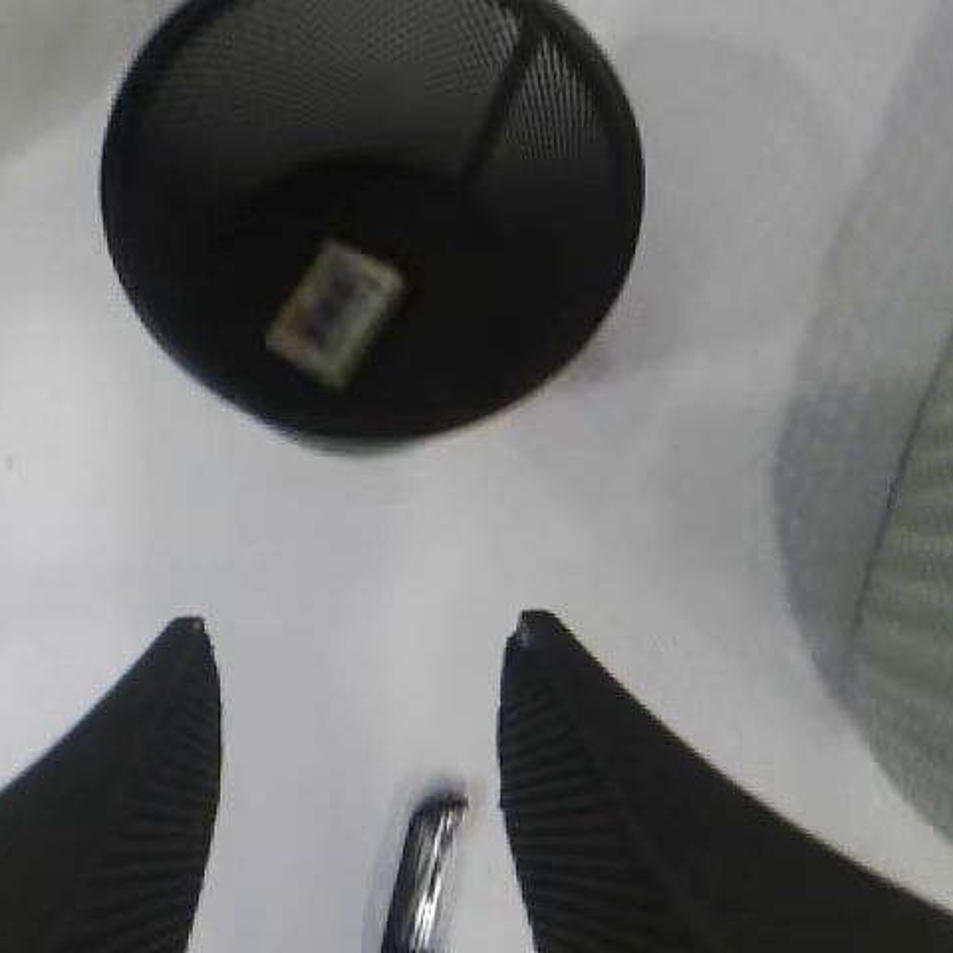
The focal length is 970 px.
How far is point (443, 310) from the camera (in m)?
0.242
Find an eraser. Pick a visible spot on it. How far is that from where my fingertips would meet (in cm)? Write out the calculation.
Where the fingertips would meet: pixel (355, 643), depth ≈ 12.1 cm
Eraser: pixel (336, 306), depth ≈ 24.0 cm
Ahead = object depth - fingertip depth = 24.0 - 12.1 = 11.9 cm
Right of the fingertips ≈ -0.6 cm
Down from the fingertips ≈ -5.8 cm
Total distance = √(ahead² + right² + down²) = √(11.9² + (-0.6)² + (-5.8)²) = 13.3 cm
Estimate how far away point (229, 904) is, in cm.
24.0
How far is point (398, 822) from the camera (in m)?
0.241
